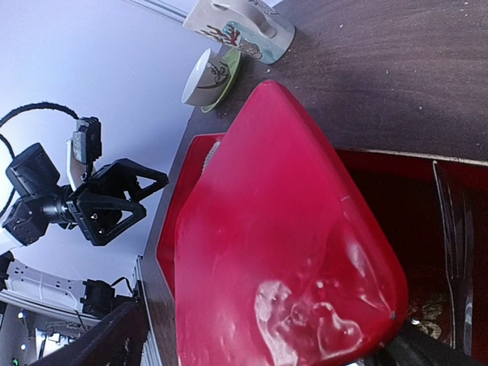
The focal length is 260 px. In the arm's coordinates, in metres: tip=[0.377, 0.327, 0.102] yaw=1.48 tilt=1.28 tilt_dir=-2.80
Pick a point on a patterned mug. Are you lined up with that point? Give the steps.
Patterned mug: pixel (229, 18)
Where the gripper would land if lowered straight down: (267, 320)
Gap right in the image ~ -0.009 m
Gap up in the image ~ 0.317 m
Image right, in the arm's axes = (cos(yaw), sin(yaw)) = (cos(1.48), sin(1.48)) = (0.091, 0.996)
Image up, in the arm's axes = (-sin(yaw), cos(yaw)) = (-0.996, 0.091)
Move = gap right * image right + gap up * image up = -0.009 * (0.091, 0.996) + 0.317 * (-0.996, 0.091) = (-0.317, 0.020) m
New position = tip + move = (0.377, 0.327) + (-0.317, 0.020) = (0.060, 0.347) m
Length of the move = sqrt((-0.317)**2 + 0.020**2) = 0.318 m
Lined up (within 0.02 m)? 0.318 >= 0.02, so no
